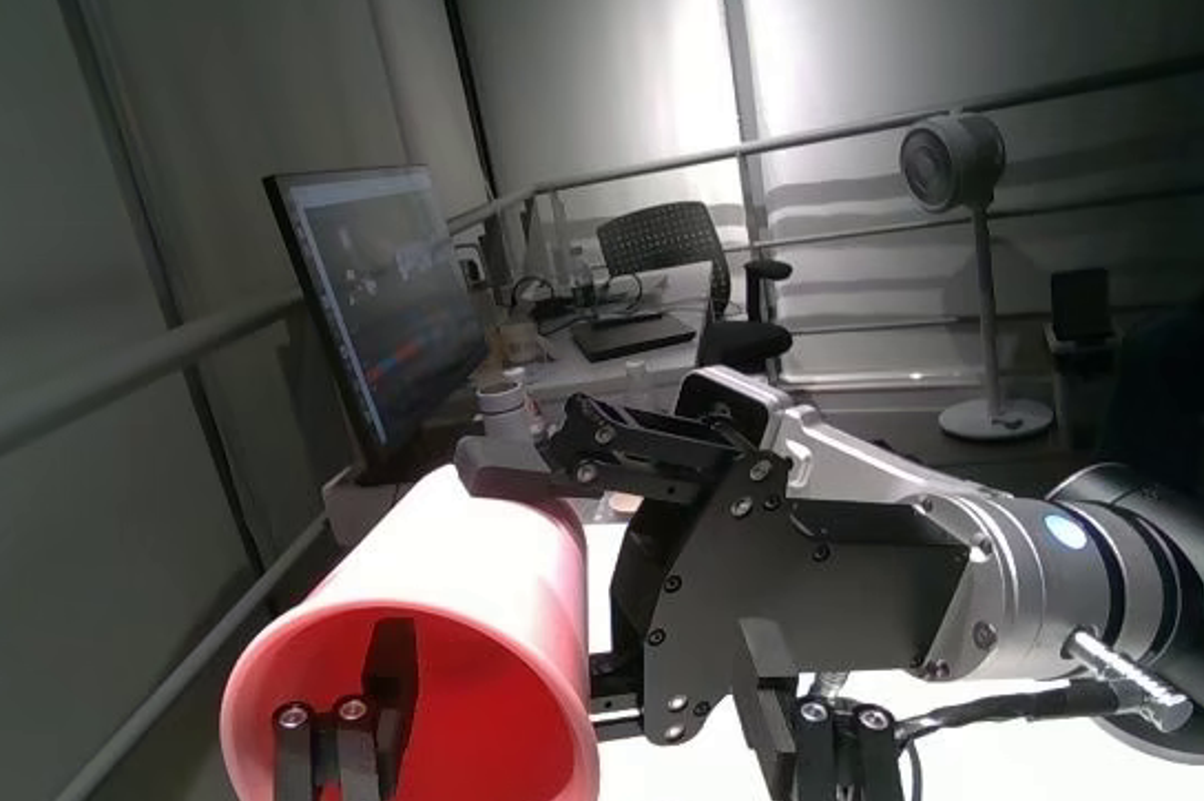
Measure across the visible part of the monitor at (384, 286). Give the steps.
True size ≈ 35.7 cm
Edges: (344, 174), (429, 411)
Size in the image = √((429 − 344)² + (411 − 174)²) = 252 px
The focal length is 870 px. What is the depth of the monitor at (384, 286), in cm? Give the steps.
Depth = focal length × true size / size in the image = 870 × 35.7 / 252 = 123.3 cm
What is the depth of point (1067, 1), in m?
2.628
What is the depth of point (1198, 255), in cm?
274.9
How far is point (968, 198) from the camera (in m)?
2.444
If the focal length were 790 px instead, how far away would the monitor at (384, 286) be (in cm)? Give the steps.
Depth = focal length × true size / size in the image = 790 × 35.7 / 252 = 111.9 cm
